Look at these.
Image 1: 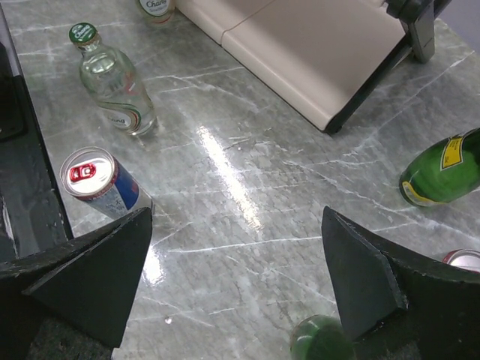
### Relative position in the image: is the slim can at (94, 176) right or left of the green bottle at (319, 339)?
left

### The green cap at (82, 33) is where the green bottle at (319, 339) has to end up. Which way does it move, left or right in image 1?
left

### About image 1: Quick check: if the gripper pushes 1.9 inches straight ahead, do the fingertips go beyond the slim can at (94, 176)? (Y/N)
N

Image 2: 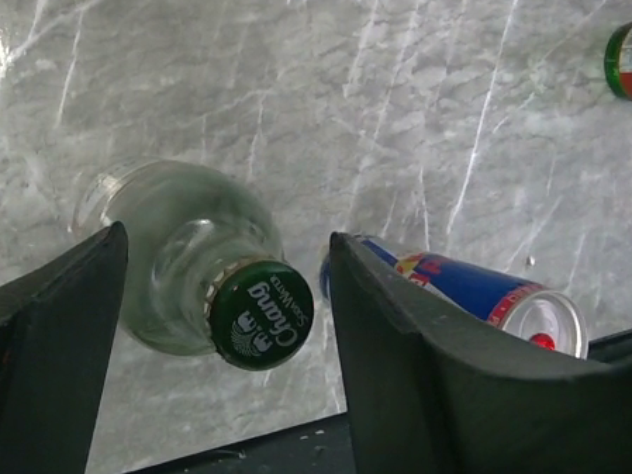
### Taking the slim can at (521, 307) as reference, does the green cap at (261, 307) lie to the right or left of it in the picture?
left

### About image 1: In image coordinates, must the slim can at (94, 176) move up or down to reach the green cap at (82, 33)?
up

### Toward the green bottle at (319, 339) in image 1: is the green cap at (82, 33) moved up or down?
down

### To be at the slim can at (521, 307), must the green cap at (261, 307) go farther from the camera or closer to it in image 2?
farther

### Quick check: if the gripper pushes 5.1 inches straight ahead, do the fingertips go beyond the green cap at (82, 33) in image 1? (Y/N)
N

